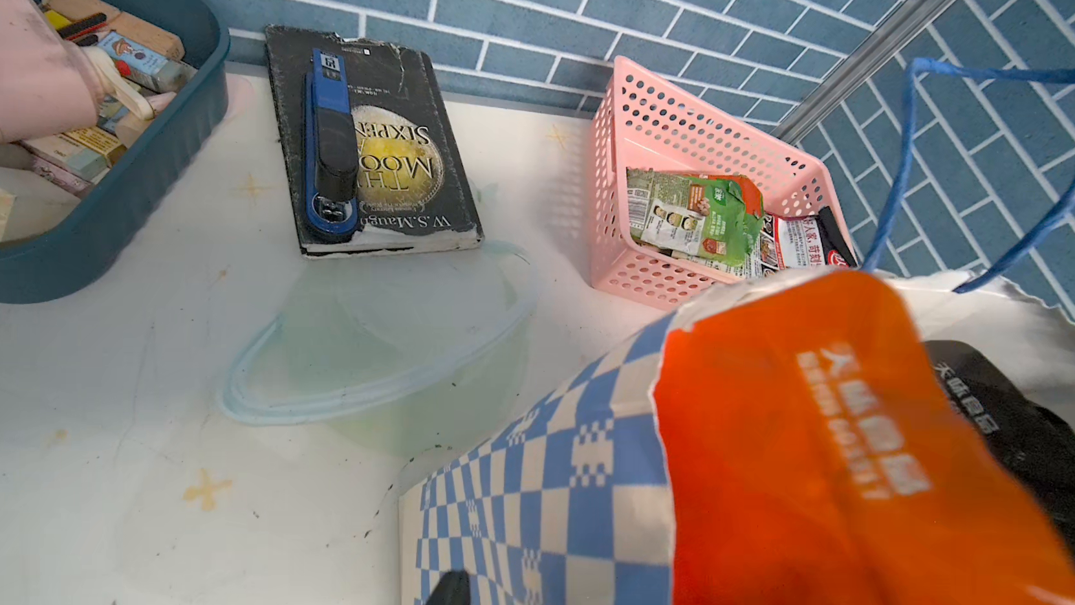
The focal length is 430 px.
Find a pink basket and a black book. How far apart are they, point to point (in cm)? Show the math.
Pink basket: pixel (658, 129), depth ≈ 55.7 cm
Black book: pixel (417, 208), depth ≈ 37.4 cm
Gap in the image plane ≈ 29.2 cm
Depth gap = 55.7 − 37.4 = 18.3 cm
Total distance = √(gap in the image plane² + depth gap²) = √(29.2² + 18.3²) = 34.5 cm
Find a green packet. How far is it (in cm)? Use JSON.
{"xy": [697, 215], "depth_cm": 48.7}
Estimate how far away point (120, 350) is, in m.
0.271
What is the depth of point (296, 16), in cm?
37.9
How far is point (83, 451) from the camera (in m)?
0.247
